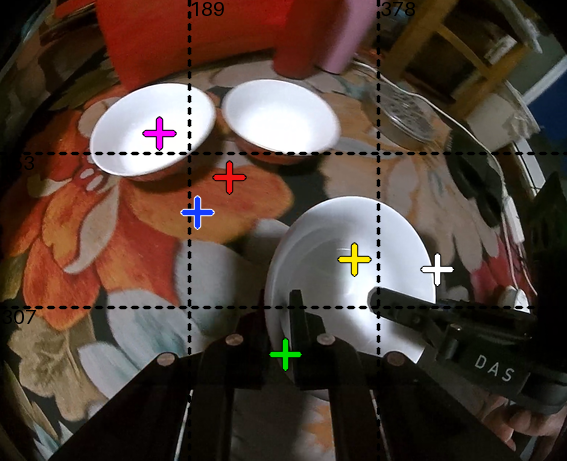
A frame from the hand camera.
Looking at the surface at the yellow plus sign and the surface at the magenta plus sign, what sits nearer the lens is the surface at the yellow plus sign.
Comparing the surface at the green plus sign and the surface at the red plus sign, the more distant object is the surface at the red plus sign.
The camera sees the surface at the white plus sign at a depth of 24.3 cm.
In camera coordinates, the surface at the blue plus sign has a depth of 18.8 cm.
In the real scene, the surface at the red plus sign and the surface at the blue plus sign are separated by 4.5 cm, point to point.
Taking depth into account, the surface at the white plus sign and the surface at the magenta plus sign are 36.0 cm apart.
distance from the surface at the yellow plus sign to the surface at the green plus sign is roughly 7.8 cm
